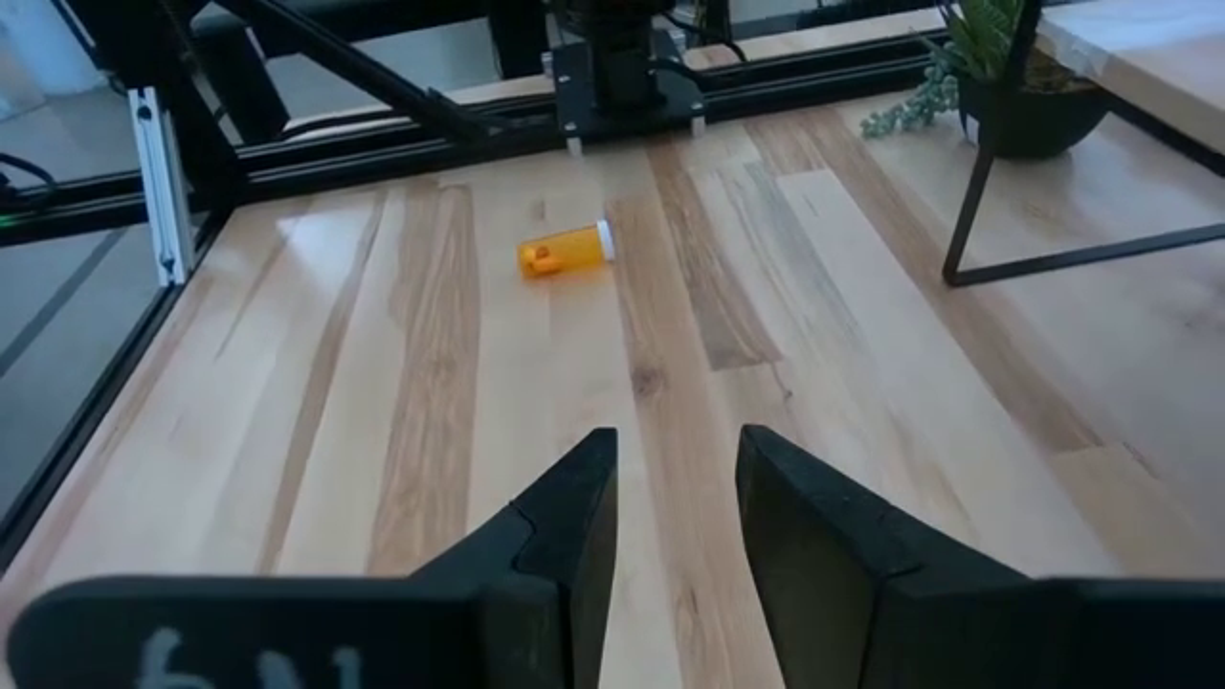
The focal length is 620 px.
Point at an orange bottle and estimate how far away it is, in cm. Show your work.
Position in the image: (571, 249)
Edge pixels: (519, 265), (611, 239)
Size in the image = sqrt((611 - 519)**2 + (265 - 239)**2) = 96 px
Physical size ~ 6.4 cm
Distance from the camera = focal length * physical size / size in the image = 620 * 6.4 / 96 = 41.3 cm
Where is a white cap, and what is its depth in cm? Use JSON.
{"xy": [601, 226], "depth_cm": 41.1}
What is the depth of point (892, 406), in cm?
30.9
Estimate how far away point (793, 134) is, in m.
0.517
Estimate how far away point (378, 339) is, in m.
0.397
